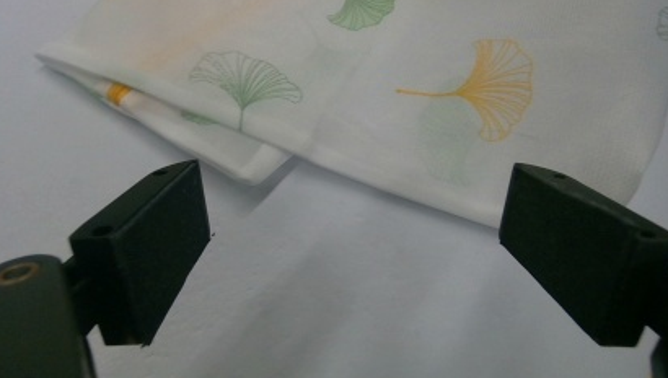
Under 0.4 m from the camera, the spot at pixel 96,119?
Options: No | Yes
Yes
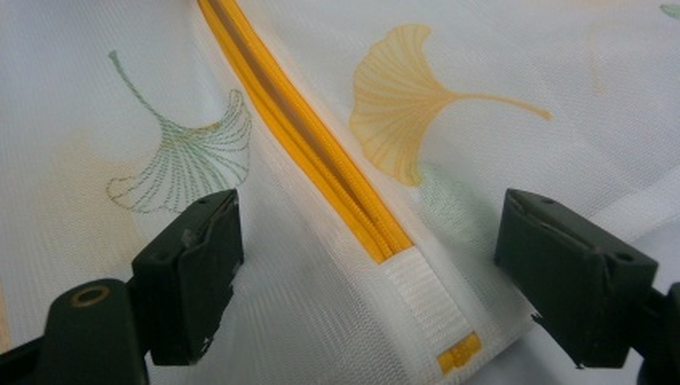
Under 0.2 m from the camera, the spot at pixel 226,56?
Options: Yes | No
Yes
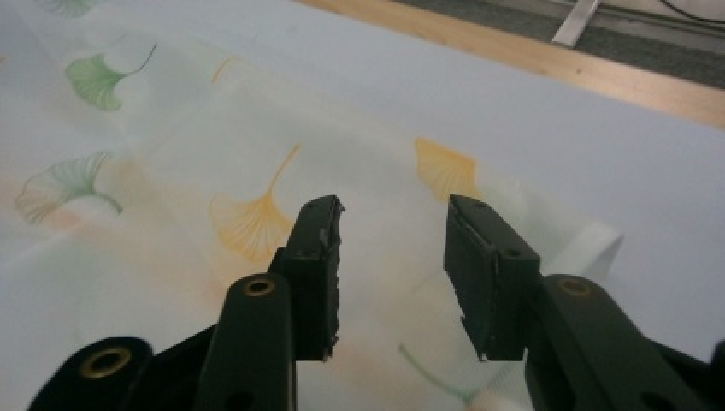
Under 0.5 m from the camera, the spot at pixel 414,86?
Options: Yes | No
Yes
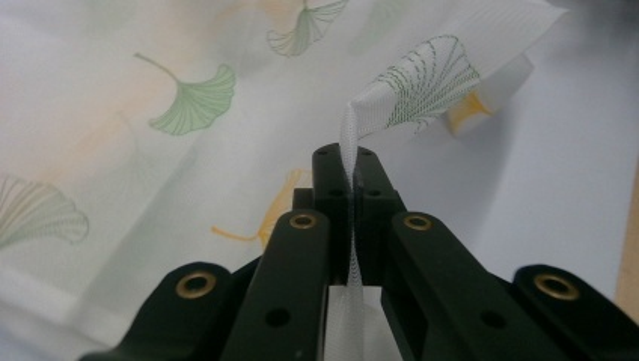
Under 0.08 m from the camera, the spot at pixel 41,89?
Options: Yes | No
No
